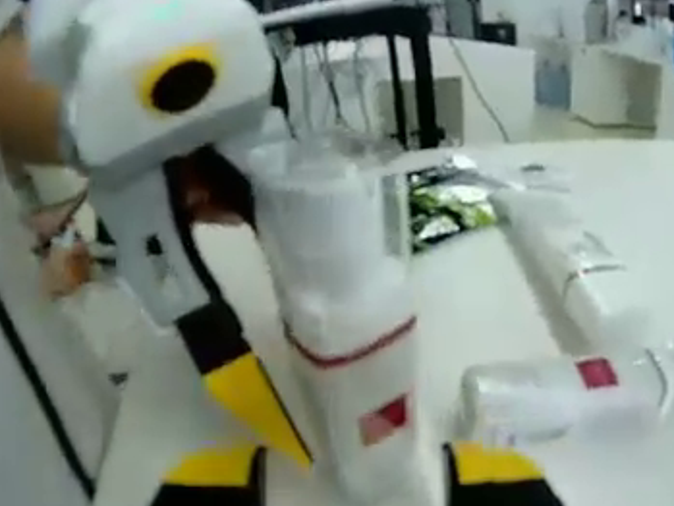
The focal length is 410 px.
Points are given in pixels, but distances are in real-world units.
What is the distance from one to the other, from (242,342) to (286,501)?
2.53 inches

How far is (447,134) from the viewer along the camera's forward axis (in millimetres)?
1922

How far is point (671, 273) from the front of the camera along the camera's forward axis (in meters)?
0.20

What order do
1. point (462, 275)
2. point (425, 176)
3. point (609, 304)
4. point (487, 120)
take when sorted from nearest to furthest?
point (609, 304), point (462, 275), point (425, 176), point (487, 120)

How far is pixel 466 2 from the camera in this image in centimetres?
383.6

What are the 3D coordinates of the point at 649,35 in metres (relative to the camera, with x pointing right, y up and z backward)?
(2.208, 1.602, -1.927)

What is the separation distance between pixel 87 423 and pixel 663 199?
46.4 cm

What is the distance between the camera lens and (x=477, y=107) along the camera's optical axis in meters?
1.78

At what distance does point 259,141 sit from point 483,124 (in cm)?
191.0

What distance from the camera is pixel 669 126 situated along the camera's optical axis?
1875mm

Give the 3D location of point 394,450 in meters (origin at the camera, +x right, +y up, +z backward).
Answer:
(0.018, -0.061, -0.114)

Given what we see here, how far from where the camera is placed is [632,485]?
10.5 centimetres

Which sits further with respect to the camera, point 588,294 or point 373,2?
point 373,2

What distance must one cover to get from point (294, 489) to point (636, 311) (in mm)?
174

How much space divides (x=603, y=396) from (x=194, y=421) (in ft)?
0.58

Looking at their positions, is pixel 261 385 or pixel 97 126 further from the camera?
pixel 261 385

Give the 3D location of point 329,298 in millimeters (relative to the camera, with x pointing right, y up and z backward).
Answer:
(-2, -10, -85)

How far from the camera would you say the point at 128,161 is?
0.13 meters

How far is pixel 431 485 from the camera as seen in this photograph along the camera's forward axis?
130mm

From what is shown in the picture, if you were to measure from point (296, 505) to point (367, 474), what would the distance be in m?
0.04

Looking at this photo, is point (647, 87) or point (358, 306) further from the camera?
point (647, 87)

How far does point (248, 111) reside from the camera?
5.67 inches

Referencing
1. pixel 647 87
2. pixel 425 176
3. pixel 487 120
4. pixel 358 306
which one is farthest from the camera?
pixel 647 87
